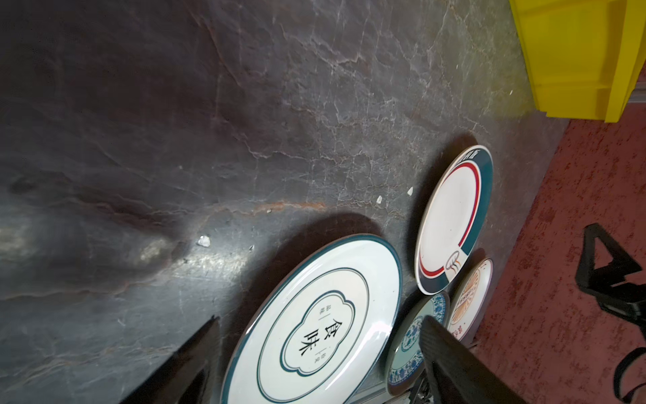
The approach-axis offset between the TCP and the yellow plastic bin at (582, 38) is two hundred thirty-six millimetres.
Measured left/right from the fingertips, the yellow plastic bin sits two hundred eighty-nine millimetres to the right.
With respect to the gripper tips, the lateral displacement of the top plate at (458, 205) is one hundred eighty-four millimetres to the right.
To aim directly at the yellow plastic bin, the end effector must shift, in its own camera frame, up.
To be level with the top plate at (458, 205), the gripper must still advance two hundred five millimetres.
